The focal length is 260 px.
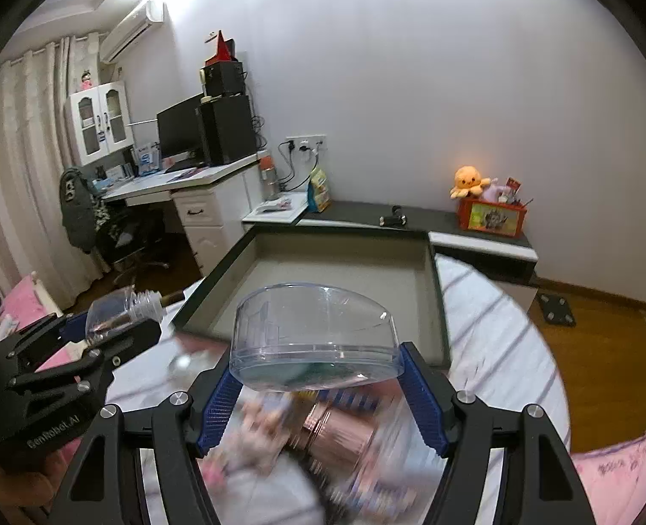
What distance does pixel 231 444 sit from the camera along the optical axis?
184 millimetres

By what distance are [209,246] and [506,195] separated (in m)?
1.571

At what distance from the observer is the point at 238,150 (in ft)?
4.250

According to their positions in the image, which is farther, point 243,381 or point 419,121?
point 419,121

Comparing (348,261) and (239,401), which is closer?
(239,401)

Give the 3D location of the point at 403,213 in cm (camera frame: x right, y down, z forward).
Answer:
(41.4, -25.8, 130.7)

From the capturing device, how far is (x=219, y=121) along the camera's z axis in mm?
1115

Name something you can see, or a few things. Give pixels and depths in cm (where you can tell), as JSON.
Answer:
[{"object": "copper-coloured can", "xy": [338, 439], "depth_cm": 15.9}, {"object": "round table", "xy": [496, 350], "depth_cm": 23.8}, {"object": "clear round plastic container", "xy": [315, 333]}]

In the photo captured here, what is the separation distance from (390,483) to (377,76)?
1446 mm

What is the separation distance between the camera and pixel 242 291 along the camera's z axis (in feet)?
1.204

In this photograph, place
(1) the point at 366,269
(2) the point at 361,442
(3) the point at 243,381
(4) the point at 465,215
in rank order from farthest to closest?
(4) the point at 465,215 > (1) the point at 366,269 > (2) the point at 361,442 > (3) the point at 243,381

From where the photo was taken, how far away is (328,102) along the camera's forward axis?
1.214 metres

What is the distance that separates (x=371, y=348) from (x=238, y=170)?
1.389m

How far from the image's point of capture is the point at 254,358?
0.276 ft

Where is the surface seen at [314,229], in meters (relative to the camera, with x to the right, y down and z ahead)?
(-0.013, -0.052, 0.408)

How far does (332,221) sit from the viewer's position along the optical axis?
4.203 ft

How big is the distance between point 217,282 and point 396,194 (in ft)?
4.096

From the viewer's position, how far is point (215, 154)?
4.003 ft
